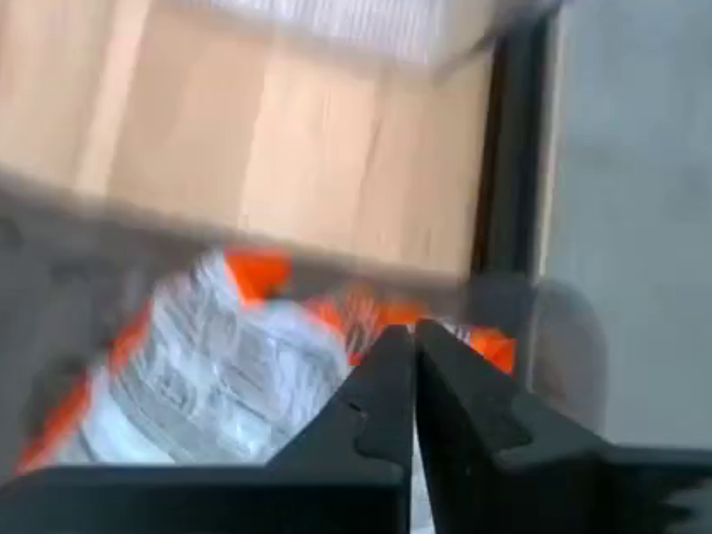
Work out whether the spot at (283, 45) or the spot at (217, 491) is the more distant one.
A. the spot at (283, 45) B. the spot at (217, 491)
A.
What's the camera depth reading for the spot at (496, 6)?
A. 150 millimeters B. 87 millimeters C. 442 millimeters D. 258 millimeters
D.
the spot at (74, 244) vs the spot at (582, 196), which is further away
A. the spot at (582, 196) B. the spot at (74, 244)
A.
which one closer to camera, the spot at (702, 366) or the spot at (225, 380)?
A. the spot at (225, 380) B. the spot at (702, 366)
A.
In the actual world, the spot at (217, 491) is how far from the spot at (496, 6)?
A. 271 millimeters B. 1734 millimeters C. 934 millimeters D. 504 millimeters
A.
